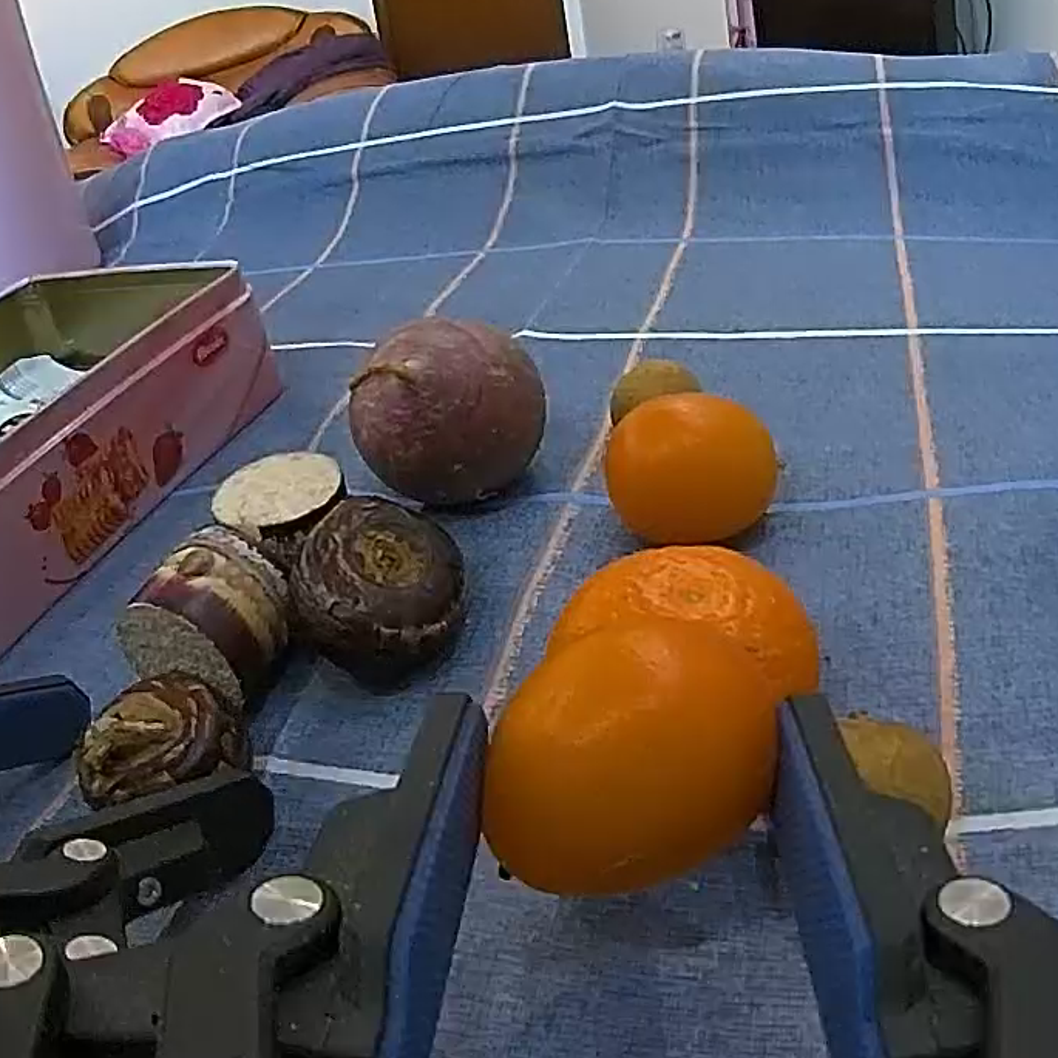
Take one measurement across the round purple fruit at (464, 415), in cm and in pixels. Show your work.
True size ≈ 5.0 cm
Opposite edges: (347, 399), (546, 427)
Size in pixels = √((546 - 347)² + (427 - 399)²) = 201 px
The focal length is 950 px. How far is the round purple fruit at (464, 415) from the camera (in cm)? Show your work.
Distance from the camera = focal length · true size / size in pixels = 950 · 5.0 / 201 = 23.6 cm
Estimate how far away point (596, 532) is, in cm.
22.6
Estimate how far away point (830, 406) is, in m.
0.260
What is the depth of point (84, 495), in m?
0.239
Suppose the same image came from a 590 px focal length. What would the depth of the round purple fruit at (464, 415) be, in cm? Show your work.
Distance from the camera = focal length · true size / size in pixels = 590 · 5.0 / 201 = 14.7 cm
